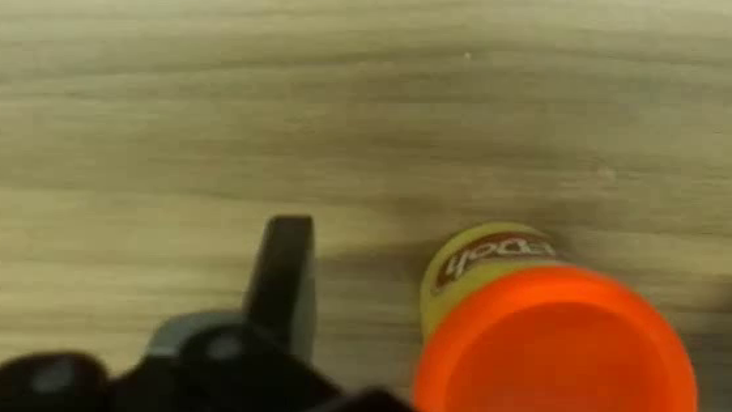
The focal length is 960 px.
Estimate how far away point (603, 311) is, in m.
0.167
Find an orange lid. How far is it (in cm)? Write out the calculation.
Pixel: (553, 370)
Edges: (416, 378), (689, 359)
Size in pixels = √((689 − 416)² + (378 − 359)²) = 274 px
Real size ≈ 4.9 cm
Depth = focal length × real size / size in pixels = 960 × 4.9 / 274 = 17.2 cm
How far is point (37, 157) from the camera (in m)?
0.210
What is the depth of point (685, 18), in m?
0.216
